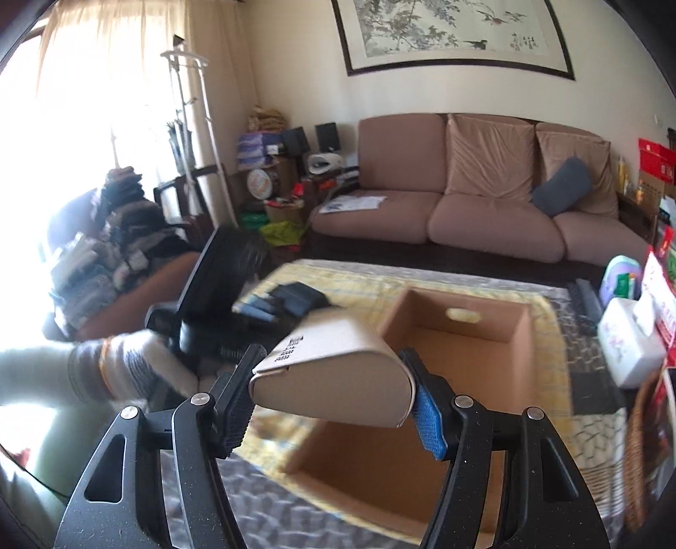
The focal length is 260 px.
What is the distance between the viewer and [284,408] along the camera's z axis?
3.50 inches

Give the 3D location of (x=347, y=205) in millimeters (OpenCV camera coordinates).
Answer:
(81, -380, 1273)

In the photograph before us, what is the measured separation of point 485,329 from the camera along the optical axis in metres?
0.387

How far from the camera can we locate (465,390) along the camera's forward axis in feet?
1.056

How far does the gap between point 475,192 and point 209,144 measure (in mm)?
1754

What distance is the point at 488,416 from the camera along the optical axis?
0.060 m

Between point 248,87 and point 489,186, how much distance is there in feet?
6.532

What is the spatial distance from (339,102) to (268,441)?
2008 mm

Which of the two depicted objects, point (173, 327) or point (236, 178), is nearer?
point (173, 327)

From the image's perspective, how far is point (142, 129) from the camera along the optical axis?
3.557ft

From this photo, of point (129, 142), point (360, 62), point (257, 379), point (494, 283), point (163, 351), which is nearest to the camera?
point (257, 379)

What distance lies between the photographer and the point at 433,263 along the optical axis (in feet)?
3.489

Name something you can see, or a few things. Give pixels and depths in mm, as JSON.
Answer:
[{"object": "box", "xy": [460, 338], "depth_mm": 416}, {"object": "yellow checked cloth", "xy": [363, 287], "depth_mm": 609}, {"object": "brown sofa", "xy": [486, 198], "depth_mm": 1129}]

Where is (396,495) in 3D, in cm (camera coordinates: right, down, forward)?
(7.4, 24.6, 21.5)

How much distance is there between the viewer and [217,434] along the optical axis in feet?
0.200

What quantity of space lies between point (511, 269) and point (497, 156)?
26.52 inches

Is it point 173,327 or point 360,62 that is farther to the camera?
point 360,62

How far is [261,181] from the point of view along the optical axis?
68.99 inches
